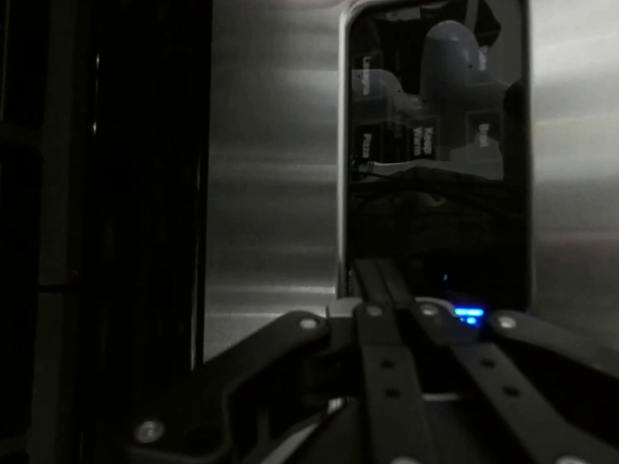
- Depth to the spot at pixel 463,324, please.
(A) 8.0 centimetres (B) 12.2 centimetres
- B
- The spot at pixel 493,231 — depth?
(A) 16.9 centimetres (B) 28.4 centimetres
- A
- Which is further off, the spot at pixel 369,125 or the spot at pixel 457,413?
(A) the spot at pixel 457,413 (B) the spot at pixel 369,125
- B
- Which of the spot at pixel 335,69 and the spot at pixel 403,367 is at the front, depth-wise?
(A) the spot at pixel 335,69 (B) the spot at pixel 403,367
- B
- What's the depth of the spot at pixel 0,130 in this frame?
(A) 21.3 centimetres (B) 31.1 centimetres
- A
